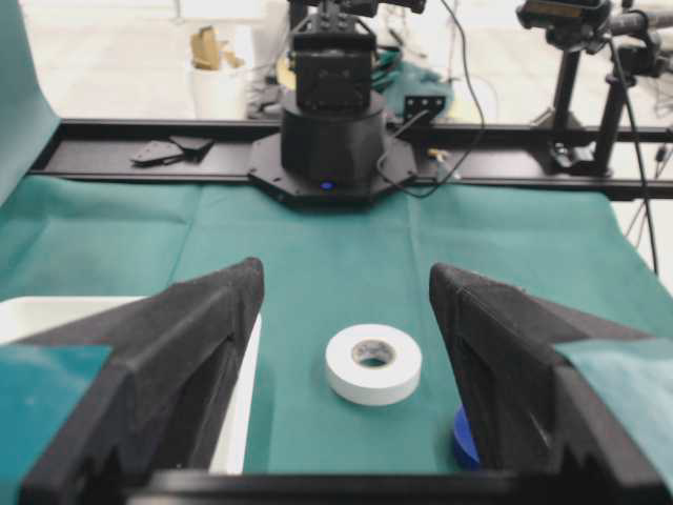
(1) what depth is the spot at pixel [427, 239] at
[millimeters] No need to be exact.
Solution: 710
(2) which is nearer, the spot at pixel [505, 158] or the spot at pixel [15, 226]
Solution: spot at pixel [15, 226]
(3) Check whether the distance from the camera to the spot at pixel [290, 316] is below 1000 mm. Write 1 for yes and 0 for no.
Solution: 1
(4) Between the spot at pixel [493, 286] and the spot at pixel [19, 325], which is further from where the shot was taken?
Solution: spot at pixel [19, 325]
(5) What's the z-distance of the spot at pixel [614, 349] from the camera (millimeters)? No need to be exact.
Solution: 97
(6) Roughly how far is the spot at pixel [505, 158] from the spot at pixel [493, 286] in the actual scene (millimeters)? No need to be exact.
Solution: 777
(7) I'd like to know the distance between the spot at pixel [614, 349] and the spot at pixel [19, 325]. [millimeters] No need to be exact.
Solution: 521
